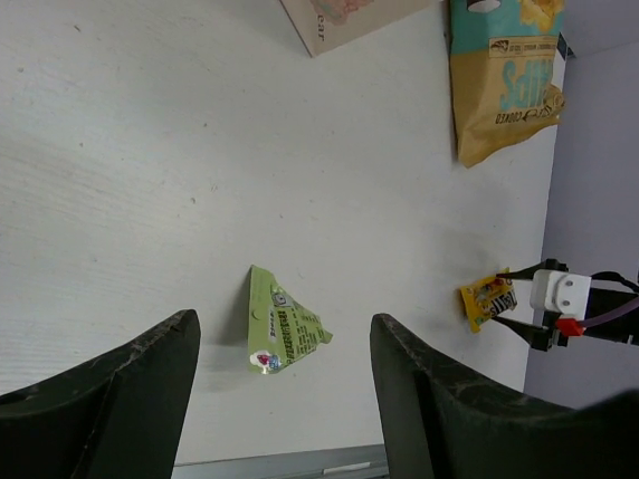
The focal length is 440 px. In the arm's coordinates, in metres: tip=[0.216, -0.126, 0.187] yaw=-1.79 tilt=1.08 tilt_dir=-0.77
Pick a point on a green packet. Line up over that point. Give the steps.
Green packet: at (286, 332)
Spot straight below the gripper: (99, 292)
Error right in the picture ~ 0.124 m
Error up in the picture ~ -0.034 m
Picture right, in the arm's axes = (cos(yaw), sin(yaw)) = (cos(-1.79), sin(-1.79)) = (-0.217, -0.976)
Picture up, in the arm's axes = (-sin(yaw), cos(yaw)) = (0.976, -0.217)
Move = error right * picture right + error up * picture up = 0.124 * (-0.217, -0.976) + (-0.034) * (0.976, -0.217) = (-0.060, -0.114) m
Goal = tip + move = (0.216, -0.126) + (-0.060, -0.114) = (0.156, -0.240) m
Length of the move = sqrt((-0.060)**2 + (-0.114)**2) = 0.129 m
Lined up before moving (within 0.02 m)? 0.129 >= 0.02, so no
